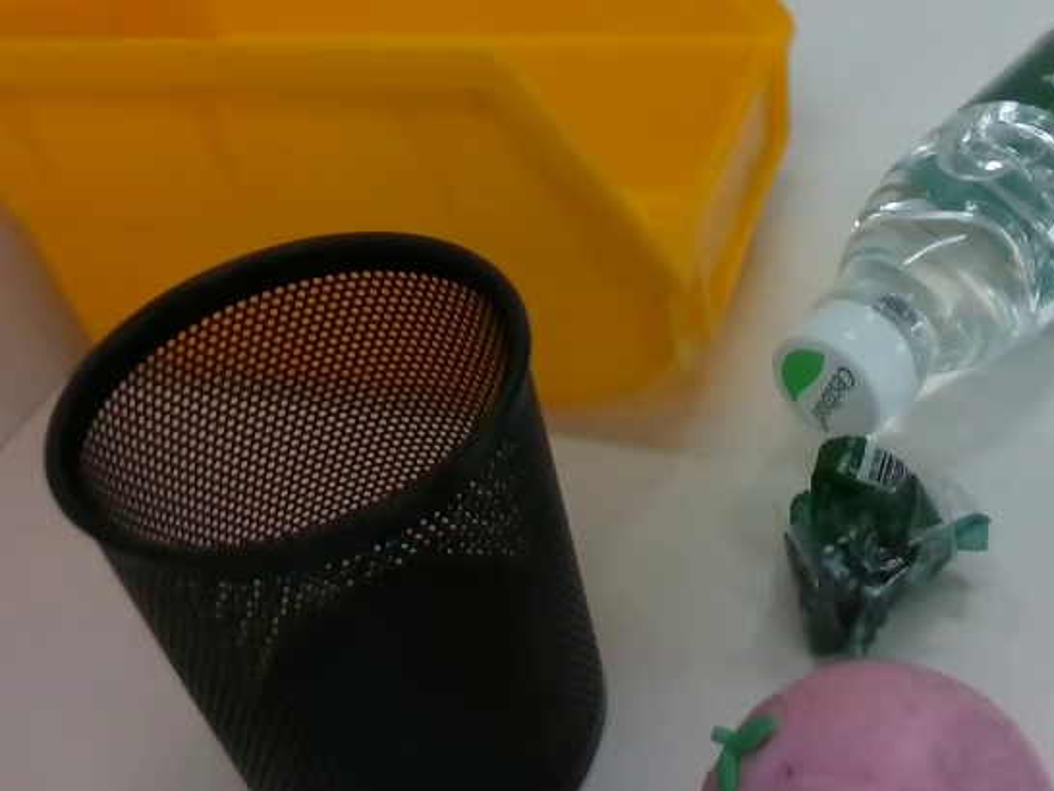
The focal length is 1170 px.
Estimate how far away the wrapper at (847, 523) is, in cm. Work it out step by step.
Real size ≈ 3.2 cm
Endpoints: (810, 480), (907, 592)
Apparent size = √((907 - 810)² + (592 - 480)²) = 148 px
Depth = focal length × real size / apparent size = 1170 × 3.2 / 148 = 25.3 cm
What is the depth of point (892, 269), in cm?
29.5
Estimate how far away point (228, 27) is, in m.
0.423
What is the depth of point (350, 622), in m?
0.185
